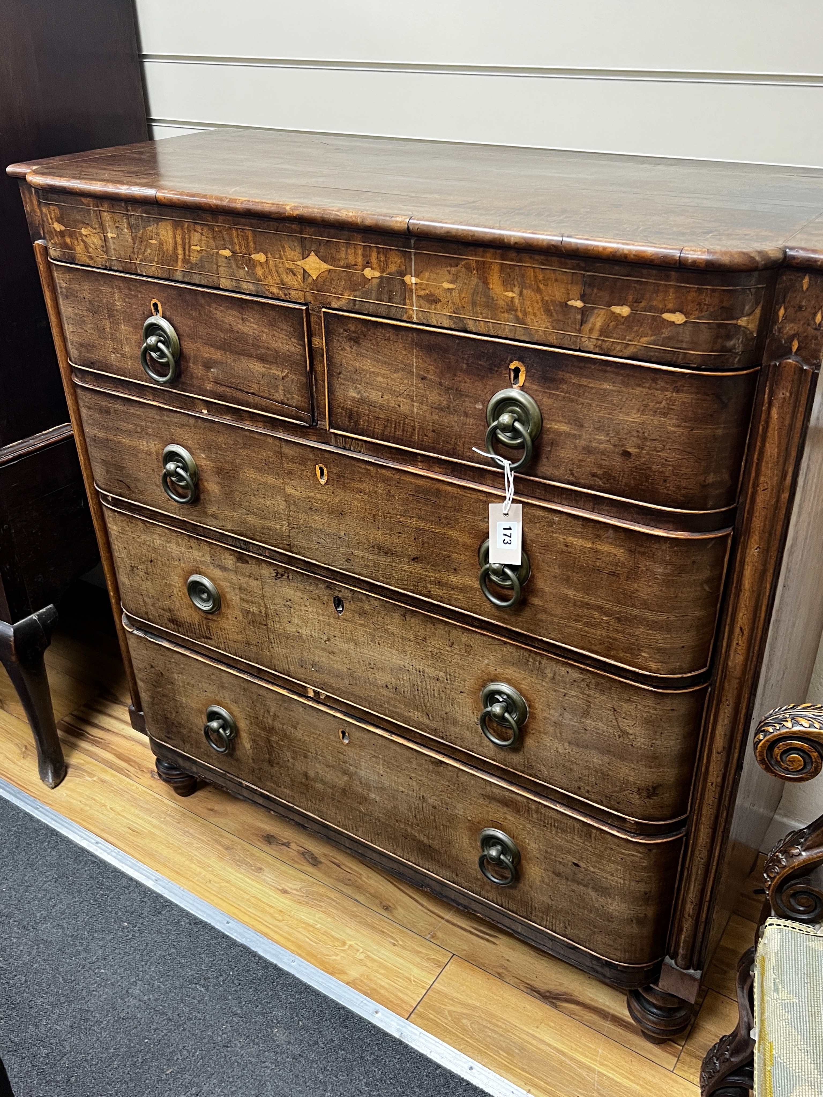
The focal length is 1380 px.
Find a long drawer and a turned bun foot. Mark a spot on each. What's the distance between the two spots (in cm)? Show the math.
Long drawer: pixel (425, 534), depth ≈ 191.2 cm
Turned bun foot: pixel (658, 1014), depth ≈ 211.8 cm
Offset in the image plane ≈ 81.6 cm
Depth offset = 211.8 - 191.2 = 20.6 cm
Straight-line distance = sqrt(offset in the image plane^2 + depth offset^2) = sqrt(81.6^2 + 20.6^2) = 84.2 cm
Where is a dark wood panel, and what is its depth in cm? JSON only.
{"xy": [429, 280], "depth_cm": 174.1}
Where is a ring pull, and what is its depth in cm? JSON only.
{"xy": [513, 424], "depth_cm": 174.4}
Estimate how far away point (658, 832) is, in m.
1.928
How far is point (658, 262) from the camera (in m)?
1.581
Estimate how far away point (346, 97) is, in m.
2.410
